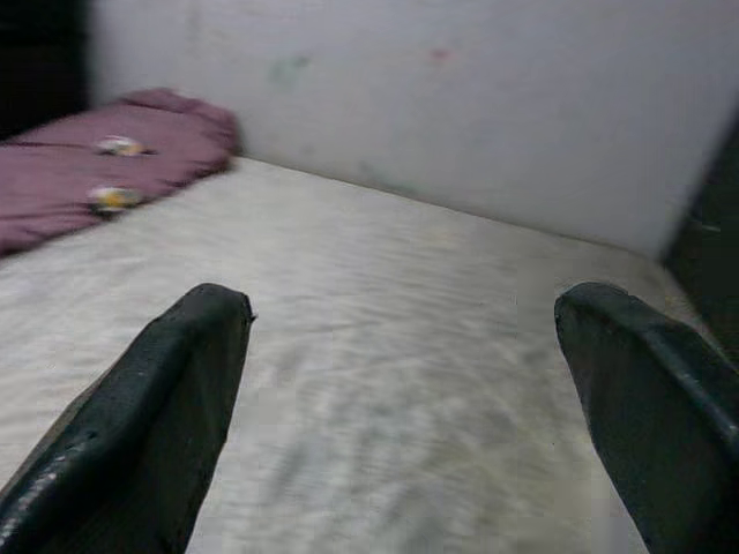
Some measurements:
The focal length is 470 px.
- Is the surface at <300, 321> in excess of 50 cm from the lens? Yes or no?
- Yes.
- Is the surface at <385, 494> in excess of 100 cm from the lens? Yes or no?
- No.
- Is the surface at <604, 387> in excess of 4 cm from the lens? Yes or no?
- Yes.
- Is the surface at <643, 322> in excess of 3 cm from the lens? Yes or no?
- Yes.
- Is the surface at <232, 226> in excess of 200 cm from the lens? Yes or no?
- No.
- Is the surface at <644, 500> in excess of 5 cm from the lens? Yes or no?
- Yes.
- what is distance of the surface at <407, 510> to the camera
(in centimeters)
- 50.7 cm.
